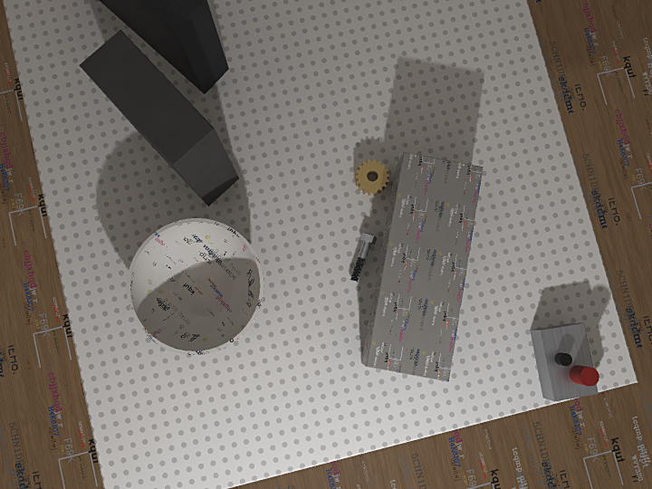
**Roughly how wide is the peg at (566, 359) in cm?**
1.4 centimeters

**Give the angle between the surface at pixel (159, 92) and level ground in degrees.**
0°

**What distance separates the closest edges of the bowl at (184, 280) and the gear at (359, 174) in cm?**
14.4 centimeters

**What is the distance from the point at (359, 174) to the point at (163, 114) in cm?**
26.5 centimeters

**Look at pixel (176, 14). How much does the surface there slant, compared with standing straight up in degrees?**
90°

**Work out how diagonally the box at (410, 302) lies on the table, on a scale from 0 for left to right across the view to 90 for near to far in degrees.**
80°

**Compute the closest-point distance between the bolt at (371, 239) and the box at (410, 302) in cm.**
0.7 centimeters

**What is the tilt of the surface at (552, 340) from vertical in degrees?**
90°

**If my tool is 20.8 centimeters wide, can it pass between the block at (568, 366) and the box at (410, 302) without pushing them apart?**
no

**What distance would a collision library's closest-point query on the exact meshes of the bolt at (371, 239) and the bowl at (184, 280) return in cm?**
10.4 centimeters

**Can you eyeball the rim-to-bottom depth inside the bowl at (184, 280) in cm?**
6.5 centimeters

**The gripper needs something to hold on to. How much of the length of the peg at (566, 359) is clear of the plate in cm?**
1.6 centimeters

